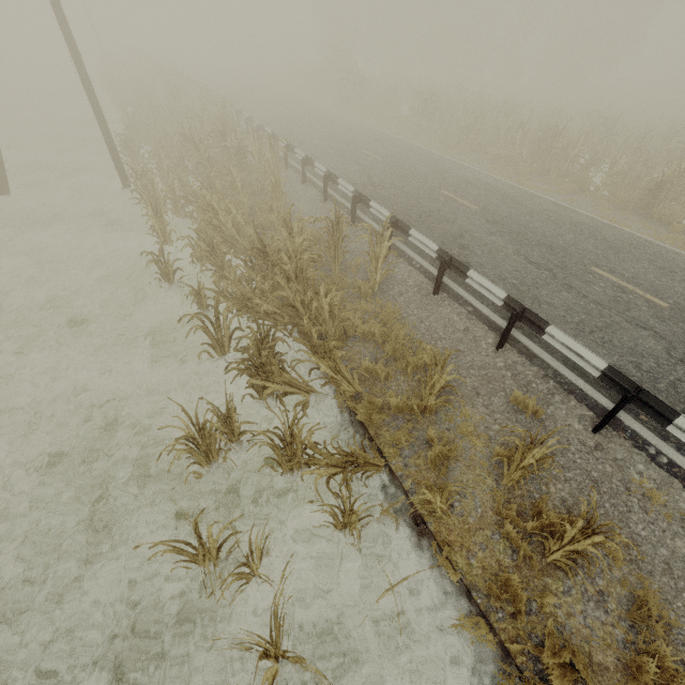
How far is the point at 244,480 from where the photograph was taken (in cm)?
531

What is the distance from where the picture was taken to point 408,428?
5219 mm

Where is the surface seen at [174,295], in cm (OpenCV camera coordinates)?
(-418, -116, 855)

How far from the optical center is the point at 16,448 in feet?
18.2

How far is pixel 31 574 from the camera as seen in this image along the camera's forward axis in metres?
4.31

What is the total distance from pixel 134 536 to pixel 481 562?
450 centimetres

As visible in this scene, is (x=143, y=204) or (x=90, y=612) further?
(x=143, y=204)

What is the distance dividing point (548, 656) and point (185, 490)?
475cm

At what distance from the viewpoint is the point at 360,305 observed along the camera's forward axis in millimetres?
7465

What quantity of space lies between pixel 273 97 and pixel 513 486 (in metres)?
31.6

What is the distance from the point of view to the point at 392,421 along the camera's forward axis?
5.33 metres

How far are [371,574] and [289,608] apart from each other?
3.55 feet

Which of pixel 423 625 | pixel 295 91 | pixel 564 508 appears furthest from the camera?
pixel 295 91

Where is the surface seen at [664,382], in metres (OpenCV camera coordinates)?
(5.44, 0.68, 5.79)

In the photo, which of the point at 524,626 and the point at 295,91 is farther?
the point at 295,91

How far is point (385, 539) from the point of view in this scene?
4.58 metres

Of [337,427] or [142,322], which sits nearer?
[337,427]

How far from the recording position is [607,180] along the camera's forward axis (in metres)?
13.1

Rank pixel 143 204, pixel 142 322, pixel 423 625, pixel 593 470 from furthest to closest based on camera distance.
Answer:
pixel 143 204, pixel 142 322, pixel 593 470, pixel 423 625

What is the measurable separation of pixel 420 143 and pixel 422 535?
19794mm

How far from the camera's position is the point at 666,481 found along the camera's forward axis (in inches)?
185

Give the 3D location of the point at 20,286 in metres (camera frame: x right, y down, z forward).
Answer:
(-8.30, -1.45, 8.84)
